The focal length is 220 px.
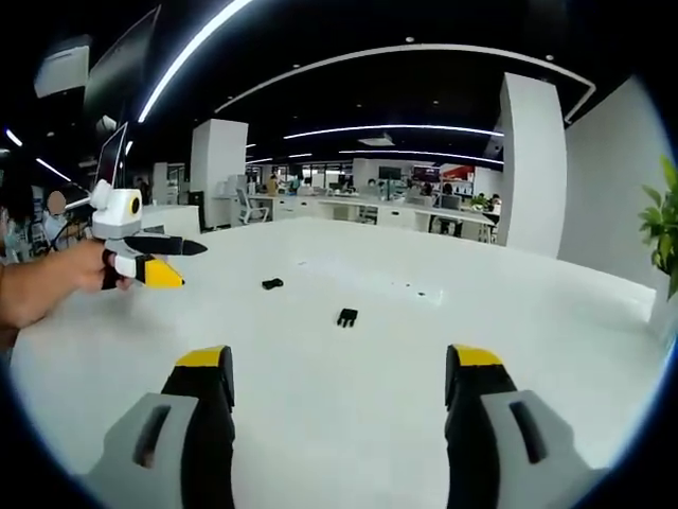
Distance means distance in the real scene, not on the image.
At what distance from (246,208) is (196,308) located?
11.172ft

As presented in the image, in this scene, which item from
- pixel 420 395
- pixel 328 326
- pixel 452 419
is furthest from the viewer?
pixel 328 326

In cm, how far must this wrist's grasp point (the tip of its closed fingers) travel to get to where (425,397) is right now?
8.2

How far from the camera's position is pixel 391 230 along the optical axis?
0.85 metres

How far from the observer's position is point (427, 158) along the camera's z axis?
15.124ft

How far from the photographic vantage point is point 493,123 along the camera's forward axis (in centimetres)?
281.0

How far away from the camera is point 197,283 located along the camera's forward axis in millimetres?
311

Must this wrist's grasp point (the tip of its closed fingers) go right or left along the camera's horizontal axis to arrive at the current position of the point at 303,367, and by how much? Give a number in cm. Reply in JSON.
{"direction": "left", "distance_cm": 4.1}

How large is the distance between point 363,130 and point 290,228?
181.57 inches

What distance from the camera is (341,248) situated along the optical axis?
0.56 meters

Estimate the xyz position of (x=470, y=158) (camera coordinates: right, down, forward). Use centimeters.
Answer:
(311.4, -218.9, 418.6)

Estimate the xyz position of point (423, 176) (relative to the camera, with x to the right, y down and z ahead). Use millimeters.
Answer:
(1982, -1754, 4684)

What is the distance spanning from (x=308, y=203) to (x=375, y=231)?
2.25 m

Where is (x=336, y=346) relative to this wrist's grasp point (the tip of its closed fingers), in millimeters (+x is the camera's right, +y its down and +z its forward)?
(-13, 36, 75)

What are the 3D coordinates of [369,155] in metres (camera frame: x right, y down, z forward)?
(0.722, -2.233, 4.754)

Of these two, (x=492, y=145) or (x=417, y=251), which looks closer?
(x=417, y=251)

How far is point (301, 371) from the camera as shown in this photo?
166 mm

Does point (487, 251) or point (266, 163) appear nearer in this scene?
point (487, 251)

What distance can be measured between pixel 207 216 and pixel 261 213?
1.79 metres

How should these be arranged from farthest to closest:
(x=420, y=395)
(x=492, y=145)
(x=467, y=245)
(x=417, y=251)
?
(x=492, y=145) > (x=467, y=245) > (x=417, y=251) > (x=420, y=395)

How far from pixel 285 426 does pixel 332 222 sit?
90.8cm

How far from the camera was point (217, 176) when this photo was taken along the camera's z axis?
420.0cm

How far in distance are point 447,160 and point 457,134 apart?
29.61 inches

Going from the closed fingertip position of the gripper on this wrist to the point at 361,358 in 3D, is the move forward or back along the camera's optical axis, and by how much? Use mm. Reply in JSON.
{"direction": "forward", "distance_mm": 58}

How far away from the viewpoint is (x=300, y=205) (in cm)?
297.0

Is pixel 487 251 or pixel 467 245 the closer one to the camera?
pixel 487 251

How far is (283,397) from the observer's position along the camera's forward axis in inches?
5.40
